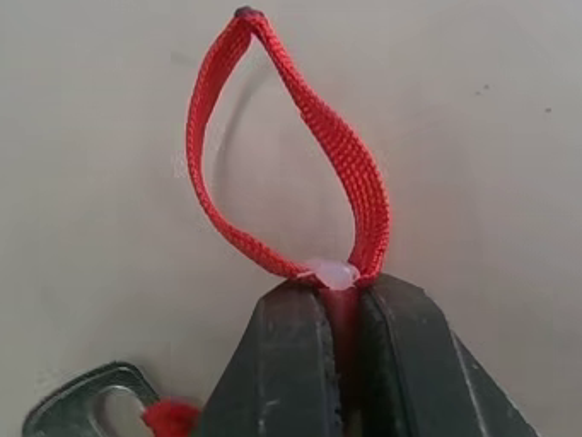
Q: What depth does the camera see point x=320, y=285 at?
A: Maybe 3.4 inches.
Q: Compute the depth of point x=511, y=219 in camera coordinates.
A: It's 4.4 inches away.
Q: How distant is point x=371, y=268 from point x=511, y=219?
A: Roughly 1.2 inches.
